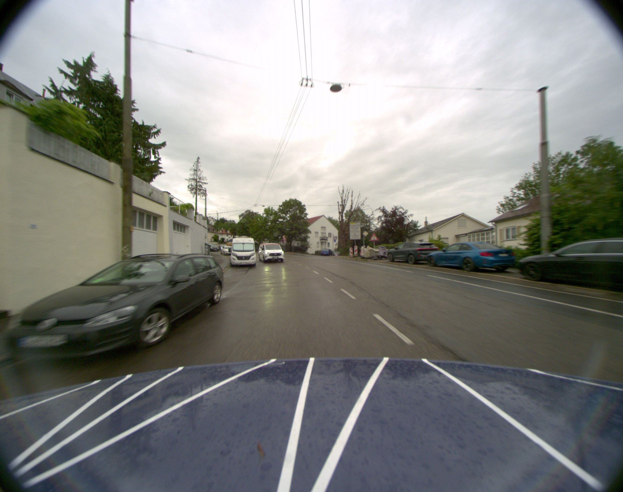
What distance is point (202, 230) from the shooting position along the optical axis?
1809 centimetres

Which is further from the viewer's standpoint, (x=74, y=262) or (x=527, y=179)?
(x=527, y=179)

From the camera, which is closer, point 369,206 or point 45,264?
point 45,264

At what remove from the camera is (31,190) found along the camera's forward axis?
528cm

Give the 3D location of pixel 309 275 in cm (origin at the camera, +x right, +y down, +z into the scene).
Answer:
(-20, 152, 1243)

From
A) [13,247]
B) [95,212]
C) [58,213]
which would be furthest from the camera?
[95,212]

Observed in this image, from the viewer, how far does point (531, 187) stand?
93.2 feet

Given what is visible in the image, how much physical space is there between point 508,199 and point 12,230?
42935 millimetres

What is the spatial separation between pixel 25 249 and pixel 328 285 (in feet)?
27.9

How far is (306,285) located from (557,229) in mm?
11546

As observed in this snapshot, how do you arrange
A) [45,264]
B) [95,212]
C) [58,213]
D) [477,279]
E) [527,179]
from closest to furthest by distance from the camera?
[45,264] → [58,213] → [95,212] → [477,279] → [527,179]

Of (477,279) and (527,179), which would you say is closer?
(477,279)

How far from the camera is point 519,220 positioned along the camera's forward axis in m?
22.6

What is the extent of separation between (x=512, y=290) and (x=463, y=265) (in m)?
3.27

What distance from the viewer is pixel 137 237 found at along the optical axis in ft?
31.3

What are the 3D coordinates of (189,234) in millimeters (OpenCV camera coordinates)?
(-8384, -965, 14850)

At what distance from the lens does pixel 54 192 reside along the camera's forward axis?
581 centimetres

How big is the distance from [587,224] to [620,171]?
216 centimetres

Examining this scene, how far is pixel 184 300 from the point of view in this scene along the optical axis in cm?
449

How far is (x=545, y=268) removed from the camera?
7.06 meters

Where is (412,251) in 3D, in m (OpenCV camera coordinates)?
(6.89, 0.23, 15.07)

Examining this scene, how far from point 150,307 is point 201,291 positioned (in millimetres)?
1693

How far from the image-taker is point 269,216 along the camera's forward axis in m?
59.2
